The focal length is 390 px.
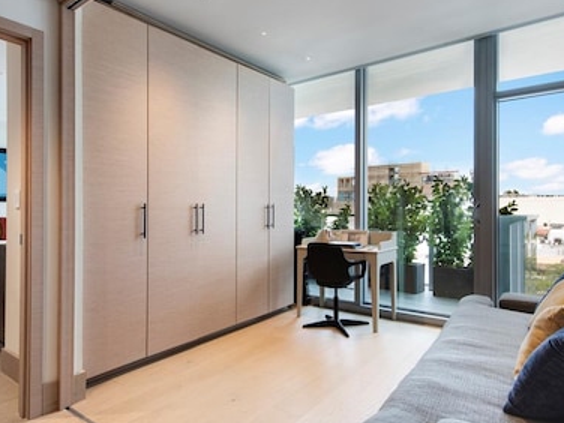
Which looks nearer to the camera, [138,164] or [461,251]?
[138,164]

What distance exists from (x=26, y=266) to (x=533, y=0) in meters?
3.78

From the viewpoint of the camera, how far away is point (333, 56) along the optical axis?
390cm

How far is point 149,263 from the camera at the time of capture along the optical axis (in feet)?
9.18

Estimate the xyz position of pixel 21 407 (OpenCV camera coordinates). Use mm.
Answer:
(-1449, 1088, 2126)

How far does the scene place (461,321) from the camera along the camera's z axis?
91.3 inches

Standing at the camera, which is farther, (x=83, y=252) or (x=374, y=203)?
(x=374, y=203)

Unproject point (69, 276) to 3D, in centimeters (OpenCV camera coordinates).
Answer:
(-123, 38, 222)

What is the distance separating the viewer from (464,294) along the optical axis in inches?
149

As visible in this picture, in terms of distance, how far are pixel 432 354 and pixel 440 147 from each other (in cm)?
257

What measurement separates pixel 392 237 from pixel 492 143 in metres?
1.26

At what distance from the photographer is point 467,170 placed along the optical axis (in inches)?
147

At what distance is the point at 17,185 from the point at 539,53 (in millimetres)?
4135

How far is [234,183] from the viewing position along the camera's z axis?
3.58 meters

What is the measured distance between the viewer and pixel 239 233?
143 inches

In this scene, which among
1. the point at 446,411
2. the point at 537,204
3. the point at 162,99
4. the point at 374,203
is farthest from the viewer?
the point at 374,203

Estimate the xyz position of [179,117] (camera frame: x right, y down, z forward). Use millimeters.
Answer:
(-801, -723, 3019)

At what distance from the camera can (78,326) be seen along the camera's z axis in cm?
235

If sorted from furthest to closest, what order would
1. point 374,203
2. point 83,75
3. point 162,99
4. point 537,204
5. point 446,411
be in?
point 374,203 > point 537,204 > point 162,99 > point 83,75 > point 446,411

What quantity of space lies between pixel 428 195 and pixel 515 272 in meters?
1.03

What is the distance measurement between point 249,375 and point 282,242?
175cm

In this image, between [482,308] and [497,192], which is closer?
[482,308]

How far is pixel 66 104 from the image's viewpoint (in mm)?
2208
